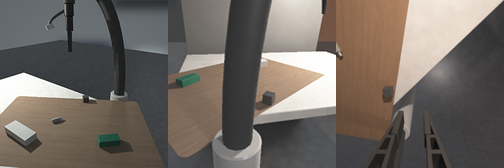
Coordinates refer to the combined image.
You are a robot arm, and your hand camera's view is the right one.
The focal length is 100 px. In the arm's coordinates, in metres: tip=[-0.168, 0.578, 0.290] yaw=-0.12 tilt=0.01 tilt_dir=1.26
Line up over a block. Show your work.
Block: pixel (388, 91)
Where the gripper would land: (418, 71)
Gap right in the picture ≈ -0.102 m
Gap up in the picture ≈ -0.060 m
Picture right, in the arm's axes = (cos(yaw), sin(yaw)) = (cos(-0.12), sin(-0.12)) = (0.993, -0.120)
Picture up, in the arm's axes = (-sin(yaw), cos(yaw)) = (0.120, 0.993)
Move = gap right · picture right + gap up · picture up = -0.102 · (0.993, -0.120) + (-0.060) · (0.120, 0.993) = (-0.108, -0.047) m
Target = tip + move = (-0.168, 0.578) + (-0.108, -0.047) = (-0.276, 0.531) m
Distance to move = √((-0.108)² + (-0.047)²) = 0.118 m
Lined up to begin with (within 0.02 m)? 0.118 ≥ 0.02, so no
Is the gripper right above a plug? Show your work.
Plug: pixel (338, 50)
Where the gripper would land: (418, 71)
Gap right in the picture ≈ -0.243 m
Gap up in the picture ≈ 0.073 m
Picture right, in the arm's axes = (cos(yaw), sin(yaw)) = (cos(-0.12), sin(-0.12)) = (0.993, -0.120)
Picture up, in the arm's axes = (-sin(yaw), cos(yaw)) = (0.120, 0.993)
Move = gap right · picture right + gap up · picture up = -0.243 · (0.993, -0.120) + 0.073 · (0.120, 0.993) = (-0.233, 0.102) m
Target = tip + move = (-0.168, 0.578) + (-0.233, 0.102) = (-0.401, 0.680) m
Distance to move = √((-0.233)² + 0.102²) = 0.254 m
Lined up (within 0.02 m)? 0.254 ≥ 0.02, so no
